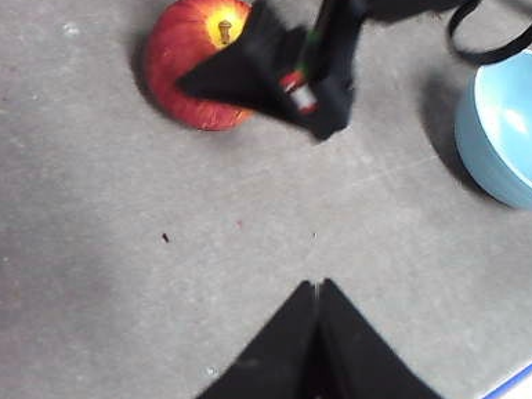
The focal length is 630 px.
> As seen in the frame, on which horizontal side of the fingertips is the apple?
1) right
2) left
2
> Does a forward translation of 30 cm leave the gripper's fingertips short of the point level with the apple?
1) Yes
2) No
2
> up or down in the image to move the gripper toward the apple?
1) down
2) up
2
